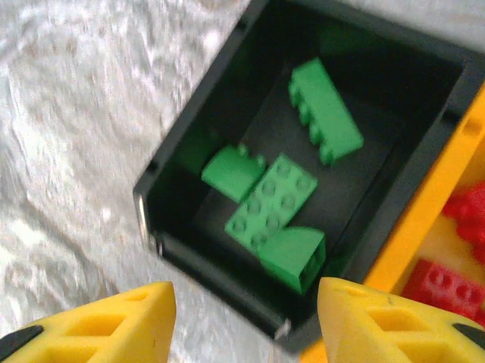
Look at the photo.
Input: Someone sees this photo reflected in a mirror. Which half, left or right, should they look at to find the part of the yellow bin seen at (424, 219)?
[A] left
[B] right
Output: [A] left
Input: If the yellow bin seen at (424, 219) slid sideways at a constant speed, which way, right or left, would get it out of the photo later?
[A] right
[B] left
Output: [B] left
